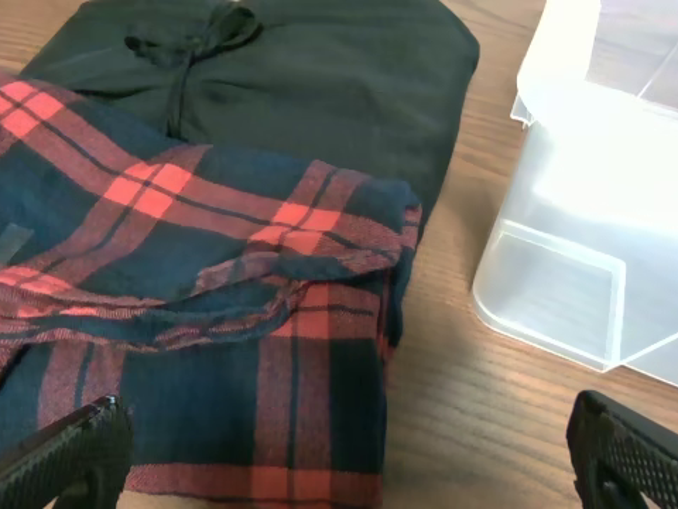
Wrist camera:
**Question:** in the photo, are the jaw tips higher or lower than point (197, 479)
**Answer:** higher

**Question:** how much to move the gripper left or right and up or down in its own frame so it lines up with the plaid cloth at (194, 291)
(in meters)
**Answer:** 0.060 m left, then 0.025 m down

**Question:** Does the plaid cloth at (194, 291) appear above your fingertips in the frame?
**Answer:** yes

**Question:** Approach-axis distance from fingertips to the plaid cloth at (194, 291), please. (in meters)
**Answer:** approx. 0.092 m

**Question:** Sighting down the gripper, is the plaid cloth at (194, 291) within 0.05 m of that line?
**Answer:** no

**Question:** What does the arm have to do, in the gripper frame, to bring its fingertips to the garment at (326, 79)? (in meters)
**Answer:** 0.008 m left, then 0.046 m up, then 0.218 m forward

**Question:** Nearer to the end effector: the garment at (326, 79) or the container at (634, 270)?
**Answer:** the container

